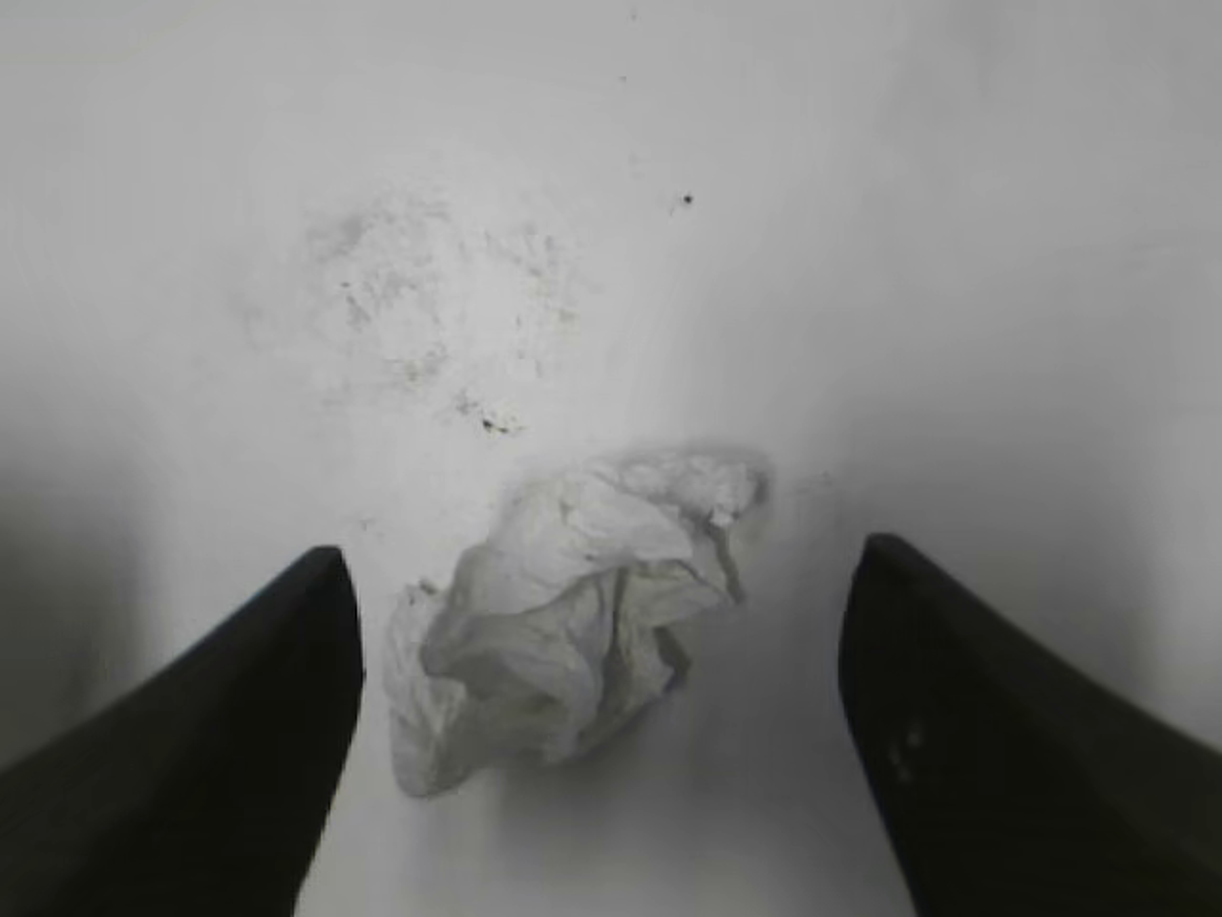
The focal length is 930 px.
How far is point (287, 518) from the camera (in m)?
0.18
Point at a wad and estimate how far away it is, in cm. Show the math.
Pixel: (564, 621)
Endpoints: (495, 528), (652, 702)
Span in the image = √((652 − 495)² + (702 − 528)²) = 234 px
True span ≈ 4.3 cm
Depth = focal length × true span ÷ span in the image = 930 × 4.3 ÷ 234 = 17.1 cm
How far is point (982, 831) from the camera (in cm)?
8.4
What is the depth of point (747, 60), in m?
0.18
